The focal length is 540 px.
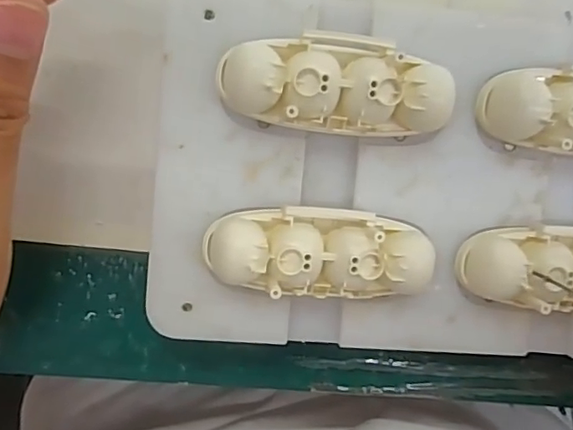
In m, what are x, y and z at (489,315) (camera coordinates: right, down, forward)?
(0.062, 0.031, 0.167)

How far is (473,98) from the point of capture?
0.509 feet

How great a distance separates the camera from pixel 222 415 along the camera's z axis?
0.829 feet

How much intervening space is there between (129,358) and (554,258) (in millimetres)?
132

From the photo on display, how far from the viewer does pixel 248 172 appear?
15.2 cm

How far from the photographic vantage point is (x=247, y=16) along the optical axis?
146 mm

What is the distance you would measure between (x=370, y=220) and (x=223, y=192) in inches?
1.63

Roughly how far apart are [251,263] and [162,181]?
0.034 m

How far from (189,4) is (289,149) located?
0.156ft

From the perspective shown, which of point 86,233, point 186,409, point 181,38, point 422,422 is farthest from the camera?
point 186,409

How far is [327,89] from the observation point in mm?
137

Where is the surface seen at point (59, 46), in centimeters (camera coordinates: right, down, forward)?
(-6.6, -4.9, 15.8)

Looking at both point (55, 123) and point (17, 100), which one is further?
point (55, 123)

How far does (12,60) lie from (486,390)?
0.579 feet

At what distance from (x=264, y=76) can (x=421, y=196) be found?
59 mm

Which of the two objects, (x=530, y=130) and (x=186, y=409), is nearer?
(x=530, y=130)

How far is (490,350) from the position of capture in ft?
0.549

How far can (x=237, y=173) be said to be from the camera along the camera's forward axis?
152 millimetres

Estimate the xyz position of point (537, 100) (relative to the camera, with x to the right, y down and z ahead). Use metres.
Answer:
(0.068, -0.031, 0.145)

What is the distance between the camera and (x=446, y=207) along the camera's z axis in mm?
161

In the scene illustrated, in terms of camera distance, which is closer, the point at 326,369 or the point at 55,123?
the point at 55,123

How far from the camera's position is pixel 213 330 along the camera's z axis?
0.157m

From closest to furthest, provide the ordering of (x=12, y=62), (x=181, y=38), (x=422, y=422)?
(x=12, y=62)
(x=181, y=38)
(x=422, y=422)
